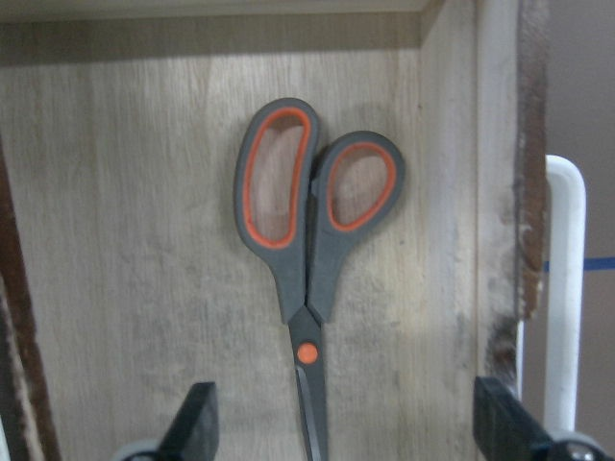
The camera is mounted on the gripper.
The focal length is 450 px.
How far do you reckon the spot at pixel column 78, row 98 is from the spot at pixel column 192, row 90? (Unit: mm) 51 millimetres
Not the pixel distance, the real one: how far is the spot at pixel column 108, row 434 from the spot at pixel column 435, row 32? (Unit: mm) 245 millimetres
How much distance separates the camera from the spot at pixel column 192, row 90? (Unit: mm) 203 millimetres
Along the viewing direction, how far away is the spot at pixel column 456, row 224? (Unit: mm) 195 millimetres
